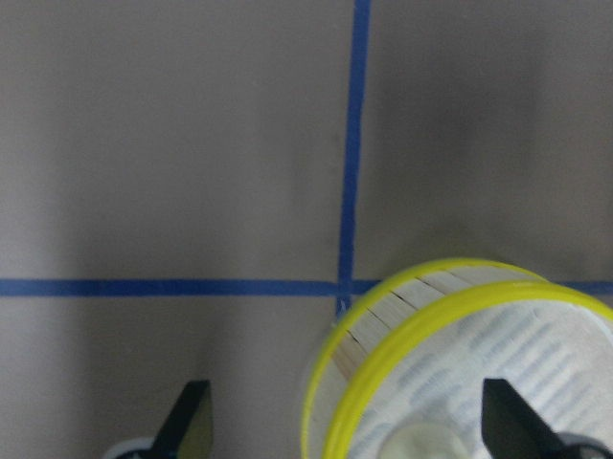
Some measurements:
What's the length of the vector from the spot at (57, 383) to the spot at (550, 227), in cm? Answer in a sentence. It's about 32.7 cm.
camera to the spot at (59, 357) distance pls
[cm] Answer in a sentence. The camera is 25.3 cm from the spot at (59, 357).
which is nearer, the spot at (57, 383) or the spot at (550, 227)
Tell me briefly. the spot at (57, 383)
